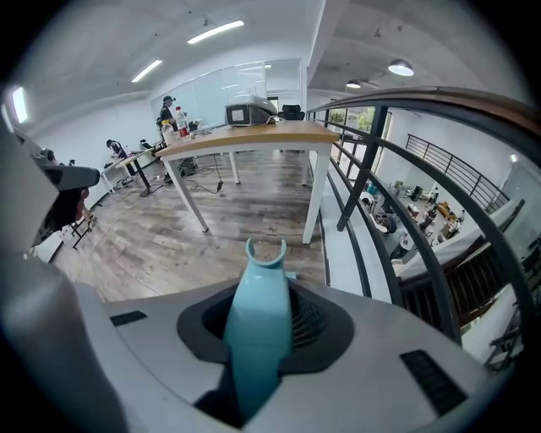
Q: Estimate how far the point at (369, 295) lies from the point at (281, 122) in the physical scene. Round it.
A: 126 centimetres.
Q: Would you say the point at (164, 156) is behind the point at (369, 295), depth-wise, from the camera's view?
A: Yes.
Q: What's the camera's distance to the point at (204, 141)? Round it.
A: 53 centimetres.
